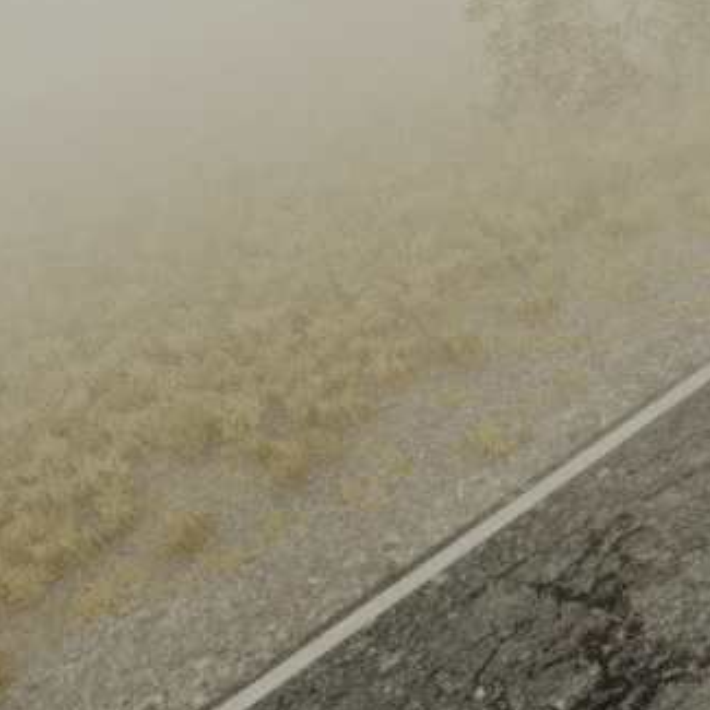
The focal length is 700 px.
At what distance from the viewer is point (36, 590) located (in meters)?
6.47

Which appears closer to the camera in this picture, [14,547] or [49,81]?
[14,547]

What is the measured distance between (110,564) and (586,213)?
7711mm

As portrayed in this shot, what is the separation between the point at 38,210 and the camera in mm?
18744

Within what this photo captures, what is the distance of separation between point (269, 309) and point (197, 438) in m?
2.39

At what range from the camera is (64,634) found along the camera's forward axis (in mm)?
6060

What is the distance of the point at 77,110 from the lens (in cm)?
3364

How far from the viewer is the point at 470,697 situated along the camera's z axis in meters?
4.24

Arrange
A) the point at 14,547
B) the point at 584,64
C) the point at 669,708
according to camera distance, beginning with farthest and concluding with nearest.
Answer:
the point at 584,64
the point at 14,547
the point at 669,708

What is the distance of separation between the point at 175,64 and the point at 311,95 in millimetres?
19428

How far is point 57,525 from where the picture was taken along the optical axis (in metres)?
7.06

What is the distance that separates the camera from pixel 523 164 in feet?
38.8

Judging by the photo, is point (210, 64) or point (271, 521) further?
point (210, 64)

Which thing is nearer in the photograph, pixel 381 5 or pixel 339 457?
pixel 339 457

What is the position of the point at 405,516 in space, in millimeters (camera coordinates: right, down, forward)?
(447, 1438, 6061)

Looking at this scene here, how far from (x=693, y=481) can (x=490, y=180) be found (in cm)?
789

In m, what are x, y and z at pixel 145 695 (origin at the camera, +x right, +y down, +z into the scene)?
(-1.61, 2.63, 5.25)

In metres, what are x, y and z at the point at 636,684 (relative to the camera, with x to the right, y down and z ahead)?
(1.68, 1.97, 3.98)

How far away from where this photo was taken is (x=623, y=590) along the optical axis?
4559 mm

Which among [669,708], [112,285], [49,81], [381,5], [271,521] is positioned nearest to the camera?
[669,708]

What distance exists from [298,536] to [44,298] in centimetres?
855

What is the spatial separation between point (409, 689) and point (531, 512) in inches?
68.8
